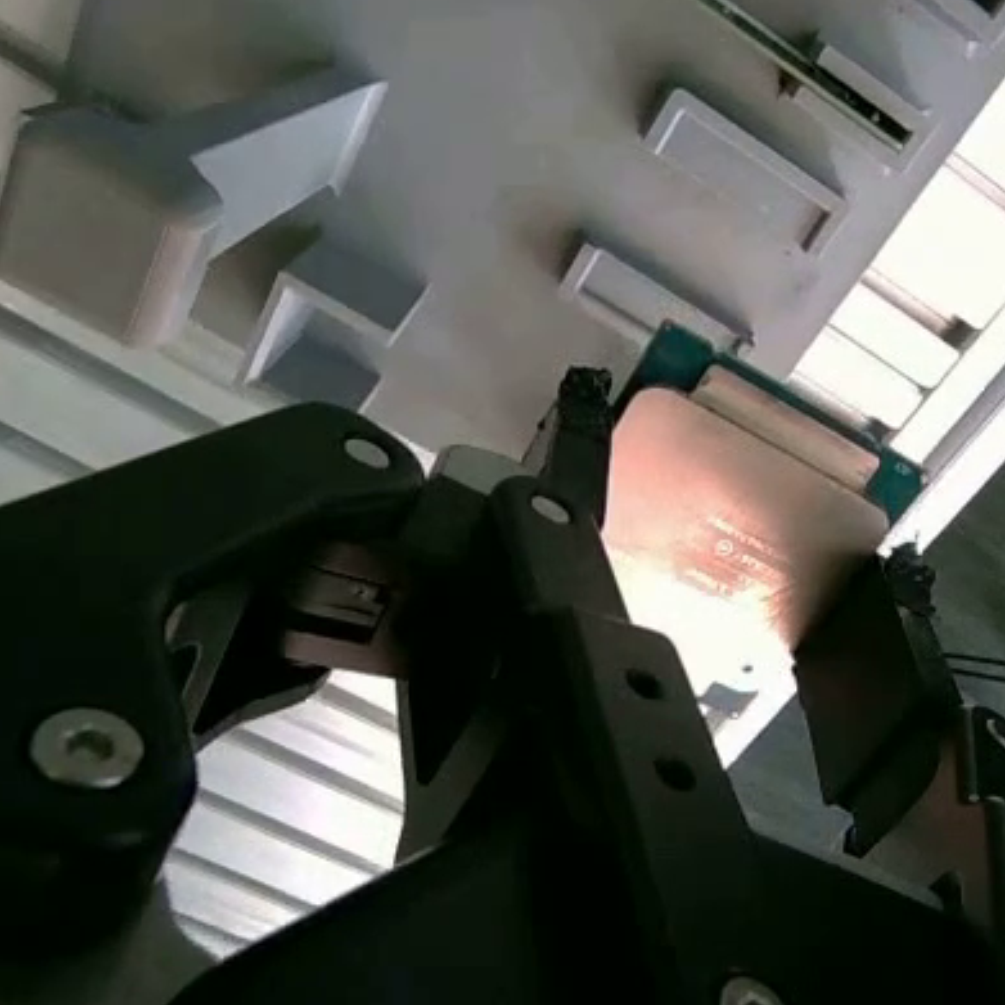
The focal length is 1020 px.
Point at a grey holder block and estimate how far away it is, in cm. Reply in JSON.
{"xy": [692, 134], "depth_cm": 27.1}
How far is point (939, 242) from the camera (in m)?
0.30
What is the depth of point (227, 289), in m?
0.31
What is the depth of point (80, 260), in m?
0.16
